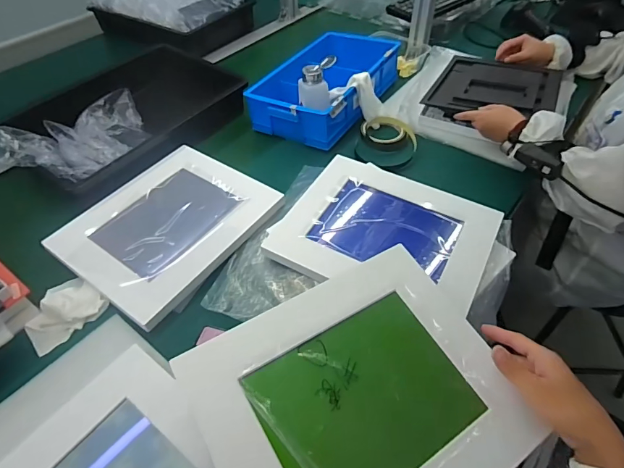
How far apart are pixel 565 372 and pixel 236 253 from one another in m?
0.45

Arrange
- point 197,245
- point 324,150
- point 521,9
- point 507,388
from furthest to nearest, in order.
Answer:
point 521,9, point 324,150, point 197,245, point 507,388

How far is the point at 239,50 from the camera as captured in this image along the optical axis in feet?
3.85

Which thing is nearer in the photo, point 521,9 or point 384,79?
point 384,79

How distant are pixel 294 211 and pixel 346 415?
0.35 metres

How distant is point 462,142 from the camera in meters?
0.81

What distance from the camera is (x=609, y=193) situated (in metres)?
0.59

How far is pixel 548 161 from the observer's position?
2.062 feet

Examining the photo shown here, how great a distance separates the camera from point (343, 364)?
0.42 m

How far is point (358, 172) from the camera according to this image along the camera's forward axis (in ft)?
2.34

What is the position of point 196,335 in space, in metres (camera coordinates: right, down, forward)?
(-0.157, 0.137, 0.551)

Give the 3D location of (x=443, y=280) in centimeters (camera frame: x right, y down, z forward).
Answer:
(18.1, 6.4, 55.8)

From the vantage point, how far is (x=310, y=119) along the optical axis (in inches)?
30.53

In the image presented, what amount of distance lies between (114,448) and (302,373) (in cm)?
23.1

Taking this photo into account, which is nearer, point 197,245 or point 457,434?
point 457,434

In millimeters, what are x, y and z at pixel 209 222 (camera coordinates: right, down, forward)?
(-169, -19, 669)

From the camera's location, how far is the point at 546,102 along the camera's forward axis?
786 millimetres

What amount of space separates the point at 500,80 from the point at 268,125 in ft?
1.67

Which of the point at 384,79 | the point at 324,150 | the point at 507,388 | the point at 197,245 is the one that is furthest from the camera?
the point at 384,79

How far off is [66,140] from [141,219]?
8.60 inches

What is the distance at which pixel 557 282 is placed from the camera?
2.872ft

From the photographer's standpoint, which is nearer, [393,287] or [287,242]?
[393,287]

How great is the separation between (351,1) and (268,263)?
3.297 feet
